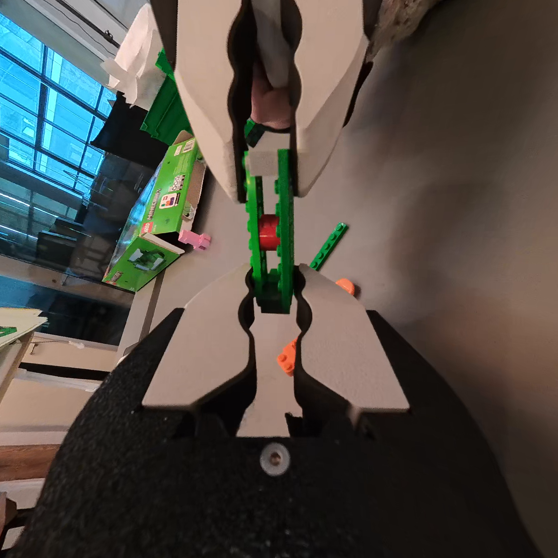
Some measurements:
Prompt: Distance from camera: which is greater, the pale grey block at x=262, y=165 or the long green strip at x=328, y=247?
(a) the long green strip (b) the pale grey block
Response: (a) the long green strip

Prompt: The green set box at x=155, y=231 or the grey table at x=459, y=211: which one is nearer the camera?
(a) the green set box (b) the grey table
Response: (b) the grey table

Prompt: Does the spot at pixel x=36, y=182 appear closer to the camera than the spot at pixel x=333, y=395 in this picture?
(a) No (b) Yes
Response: (a) No

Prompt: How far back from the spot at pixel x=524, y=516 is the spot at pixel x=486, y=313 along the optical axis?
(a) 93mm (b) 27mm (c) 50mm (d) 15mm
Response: (b) 27mm

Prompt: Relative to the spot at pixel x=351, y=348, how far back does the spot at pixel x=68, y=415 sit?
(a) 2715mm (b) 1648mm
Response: (a) 2715mm

